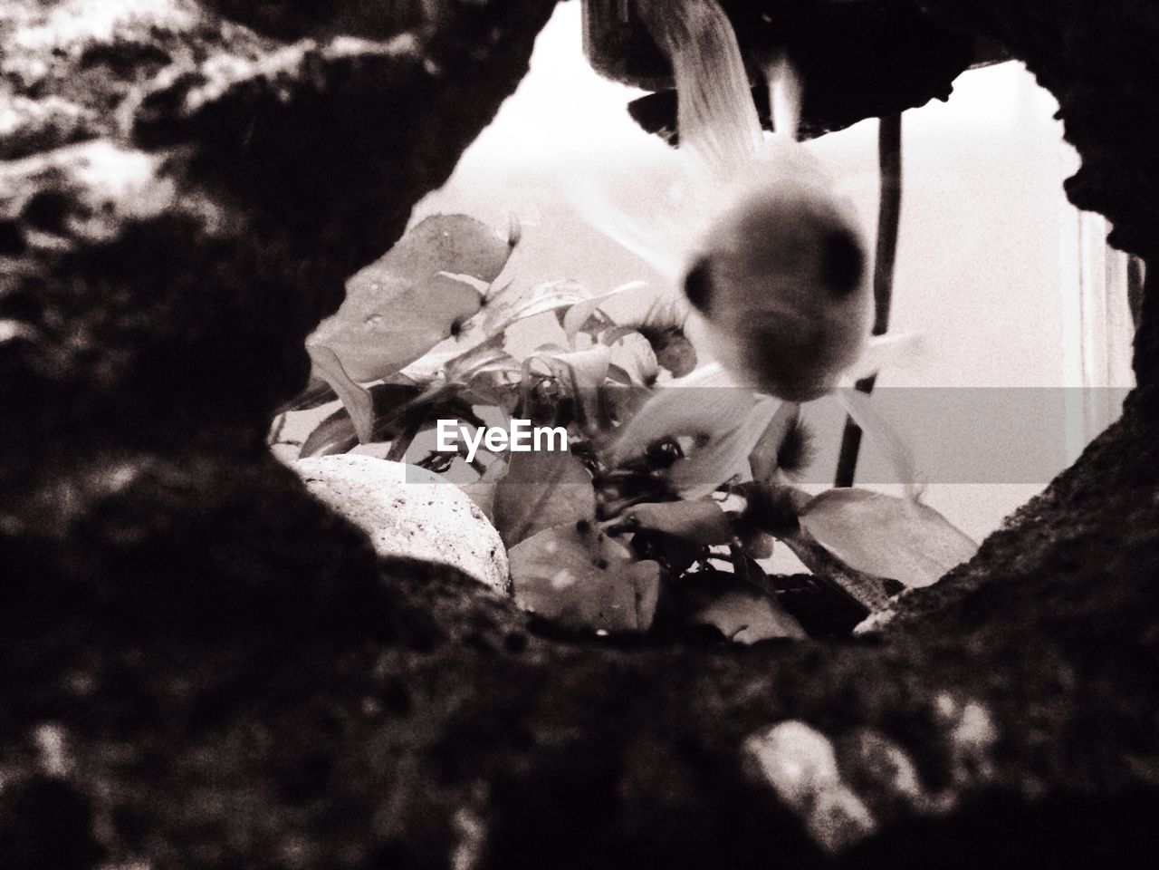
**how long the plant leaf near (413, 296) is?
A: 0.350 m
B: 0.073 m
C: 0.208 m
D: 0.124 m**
B

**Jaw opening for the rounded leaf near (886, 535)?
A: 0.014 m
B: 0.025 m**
B

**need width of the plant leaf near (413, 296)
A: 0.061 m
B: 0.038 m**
B

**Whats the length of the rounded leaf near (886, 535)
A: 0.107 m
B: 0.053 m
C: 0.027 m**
B

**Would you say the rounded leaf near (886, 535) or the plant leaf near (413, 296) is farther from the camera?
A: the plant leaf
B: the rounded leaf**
A

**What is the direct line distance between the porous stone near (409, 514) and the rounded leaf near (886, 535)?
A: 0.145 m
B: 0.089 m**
A

